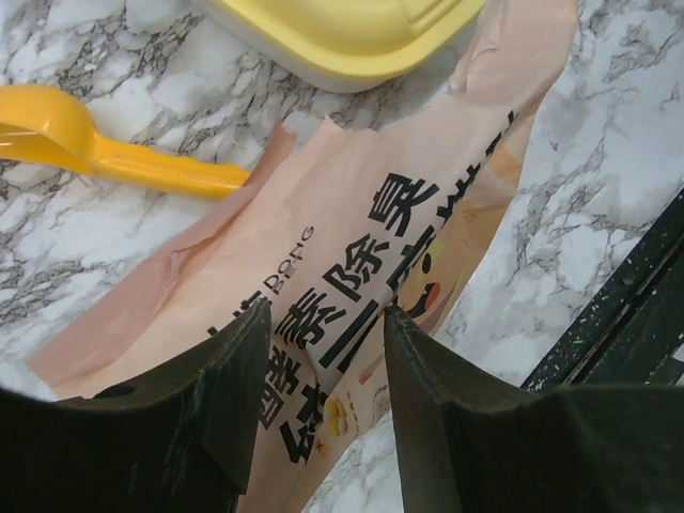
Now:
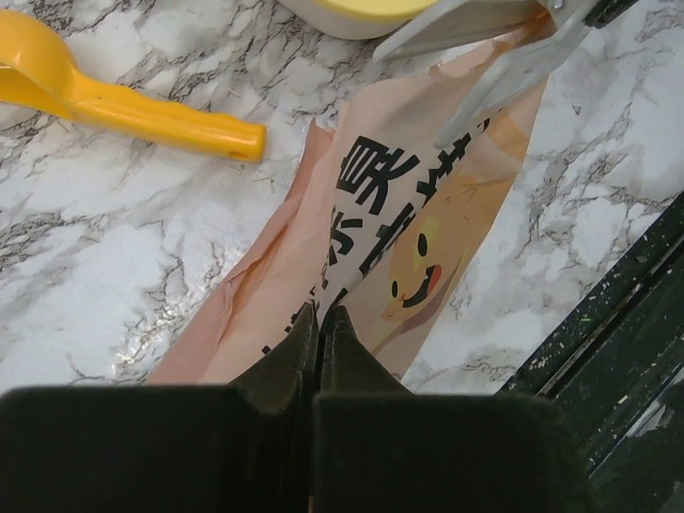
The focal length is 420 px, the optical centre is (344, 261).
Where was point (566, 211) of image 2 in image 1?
[551, 239]
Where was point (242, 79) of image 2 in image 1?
[244, 132]
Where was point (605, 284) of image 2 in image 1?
[594, 307]
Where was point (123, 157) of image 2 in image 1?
[137, 207]
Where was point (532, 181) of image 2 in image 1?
[517, 212]
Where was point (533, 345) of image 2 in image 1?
[528, 368]
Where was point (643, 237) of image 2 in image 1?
[627, 261]
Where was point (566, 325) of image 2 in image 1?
[560, 347]
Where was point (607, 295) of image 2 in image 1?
[597, 317]
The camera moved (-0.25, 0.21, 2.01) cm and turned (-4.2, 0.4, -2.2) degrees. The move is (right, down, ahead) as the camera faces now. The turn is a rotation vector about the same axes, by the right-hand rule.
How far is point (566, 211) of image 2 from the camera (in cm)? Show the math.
In image 1: (551, 239)
Lens distortion: small
Corrected for the turn = (551, 239) rotated by (4.2, -0.4, 2.2) degrees = (550, 216)
Disparity in x = 550 - 566 = -16 px
Pixels from centre = 550 - 344 = 206 px
Depth = (focal length * move right - pixels from centre * move ahead) / disparity = (420 * (-0.25) - 206 * 2.01) / (-16) = (-105 - 414.06) / (-16) = -519.06 / (-16) = 32.4 cm
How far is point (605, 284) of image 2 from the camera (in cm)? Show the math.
In image 1: (594, 307)
Lens distortion: small
Corrected for the turn = (594, 307) rotated by (4.2, -0.4, 2.2) degrees = (587, 285)
Disparity in x = 587 - 605 = -18 px
Pixels from centre = 587 - 344 = 243 px
Depth = (focal length * move right - pixels from centre * move ahead) / disparity = (420 * (-0.25) - 243 * 2.01) / (-18) = (-105 - 488.43) / (-18) = -593.43 / (-18) = 33.0 cm
